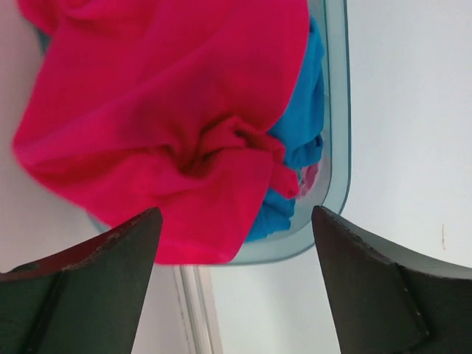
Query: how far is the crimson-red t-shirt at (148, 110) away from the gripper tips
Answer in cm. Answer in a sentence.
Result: Right now, the crimson-red t-shirt at (148, 110) is 7.9 cm from the gripper tips.
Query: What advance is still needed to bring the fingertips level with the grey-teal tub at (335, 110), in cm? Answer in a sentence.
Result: The along-axis distance from the fingertips to the grey-teal tub at (335, 110) works out to 8.6 cm.
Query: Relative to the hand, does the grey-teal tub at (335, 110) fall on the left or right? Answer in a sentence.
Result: To line up with the grey-teal tub at (335, 110), the gripper must shift right.
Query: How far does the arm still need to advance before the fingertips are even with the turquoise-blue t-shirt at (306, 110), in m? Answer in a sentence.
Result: Counting only the direction the gripper points, the turquoise-blue t-shirt at (306, 110) is ahead of the jaw tips by 0.076 m.
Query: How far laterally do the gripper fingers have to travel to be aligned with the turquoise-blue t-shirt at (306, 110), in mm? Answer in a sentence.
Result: The TCP must translate sideways to align with the turquoise-blue t-shirt at (306, 110), by 48 mm to the right.
